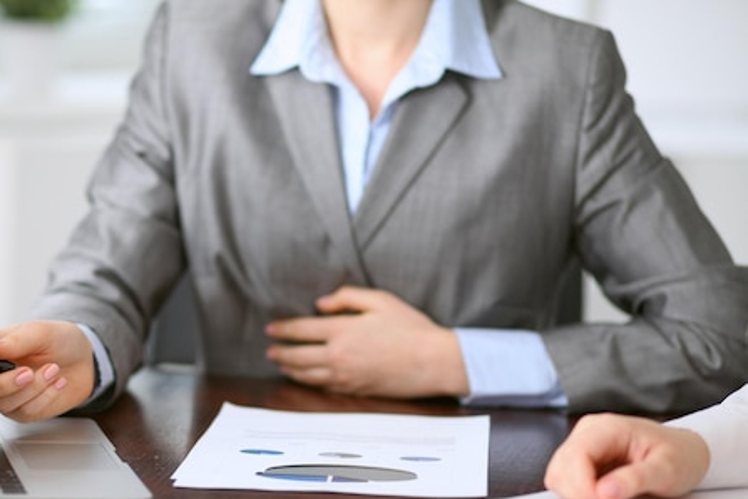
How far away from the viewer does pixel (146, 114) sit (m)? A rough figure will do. I'd say 1.86 metres.
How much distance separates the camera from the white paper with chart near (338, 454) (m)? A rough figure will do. Maybe 1.40 metres.
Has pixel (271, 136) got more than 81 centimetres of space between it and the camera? yes
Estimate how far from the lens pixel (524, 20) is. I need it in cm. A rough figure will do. Roughly 179 centimetres from the viewpoint.
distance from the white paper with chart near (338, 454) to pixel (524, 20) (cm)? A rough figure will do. roughly 55 centimetres
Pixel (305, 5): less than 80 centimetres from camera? no
